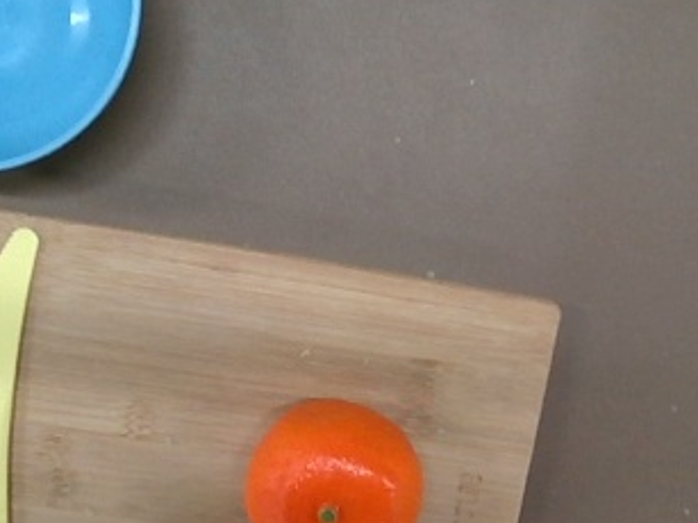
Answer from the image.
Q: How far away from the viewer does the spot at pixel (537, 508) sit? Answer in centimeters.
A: 41.6
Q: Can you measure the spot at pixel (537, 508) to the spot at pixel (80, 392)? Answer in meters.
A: 0.220
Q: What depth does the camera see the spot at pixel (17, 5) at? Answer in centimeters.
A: 37.6
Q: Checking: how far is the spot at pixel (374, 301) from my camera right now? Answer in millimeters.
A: 390
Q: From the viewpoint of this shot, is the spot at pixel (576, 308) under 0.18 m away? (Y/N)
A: N
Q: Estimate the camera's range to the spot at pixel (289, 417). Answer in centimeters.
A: 36.3
